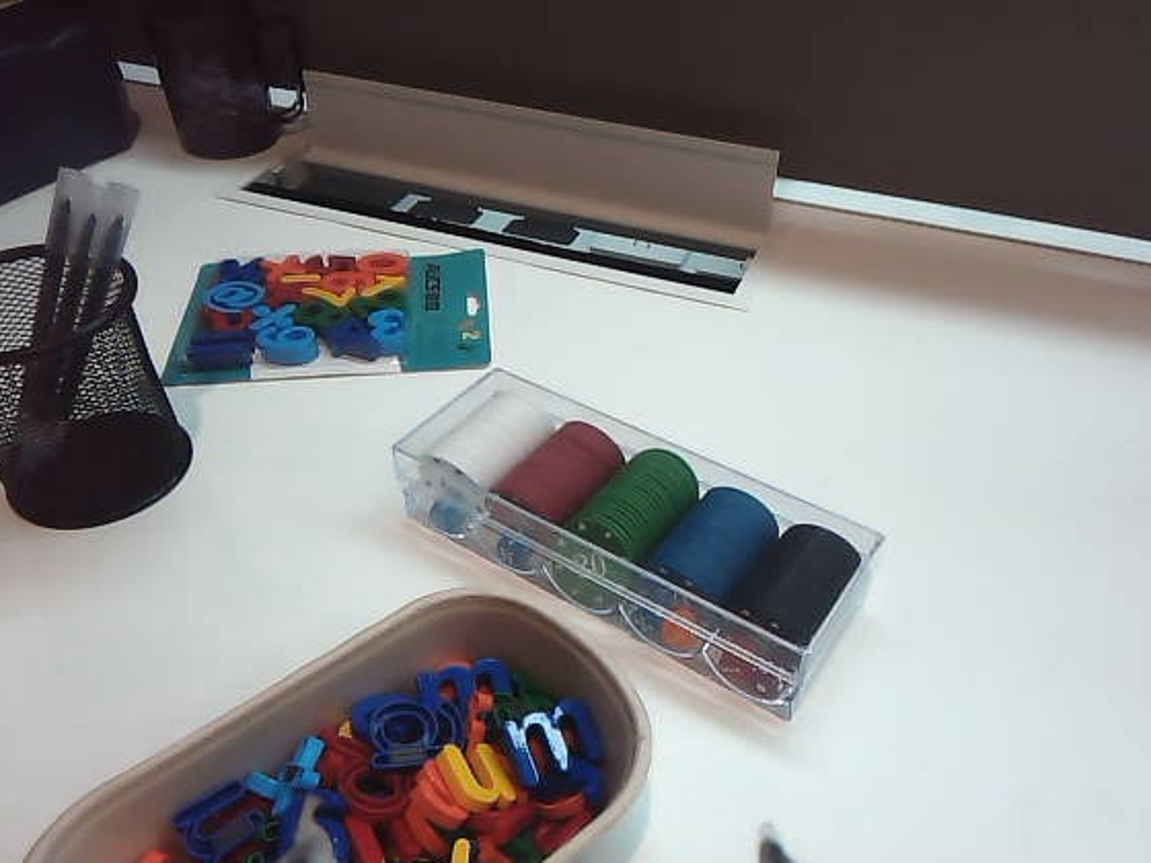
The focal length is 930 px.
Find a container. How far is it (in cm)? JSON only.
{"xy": [58, 393], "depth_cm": 38.7}
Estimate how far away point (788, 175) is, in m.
0.666
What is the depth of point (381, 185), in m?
0.696
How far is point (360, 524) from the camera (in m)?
0.439
